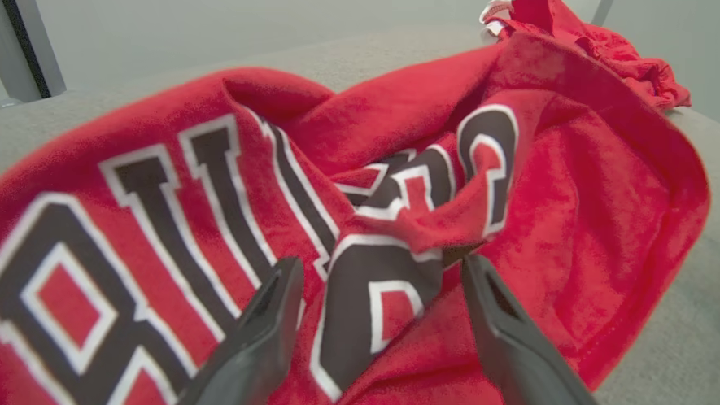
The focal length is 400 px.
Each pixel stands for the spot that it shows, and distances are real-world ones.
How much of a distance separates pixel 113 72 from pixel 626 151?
0.612m

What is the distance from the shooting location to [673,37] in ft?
3.070

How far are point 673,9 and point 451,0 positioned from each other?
0.568 m

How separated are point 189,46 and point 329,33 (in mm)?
253

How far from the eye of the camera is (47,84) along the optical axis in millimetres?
521

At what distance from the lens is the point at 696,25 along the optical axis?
883 millimetres

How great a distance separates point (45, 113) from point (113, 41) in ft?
1.075

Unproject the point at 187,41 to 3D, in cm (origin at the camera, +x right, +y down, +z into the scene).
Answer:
(-24.1, -22.8, 60.0)

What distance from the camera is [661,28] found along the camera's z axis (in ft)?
3.173

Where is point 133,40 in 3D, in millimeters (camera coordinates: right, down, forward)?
(-294, -212, 557)

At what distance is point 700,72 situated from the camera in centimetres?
88.5

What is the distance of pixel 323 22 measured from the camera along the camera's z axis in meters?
0.729

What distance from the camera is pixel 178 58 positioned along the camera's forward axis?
60.5 cm

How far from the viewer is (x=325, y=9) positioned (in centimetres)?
71.7

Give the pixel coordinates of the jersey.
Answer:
[604,197]
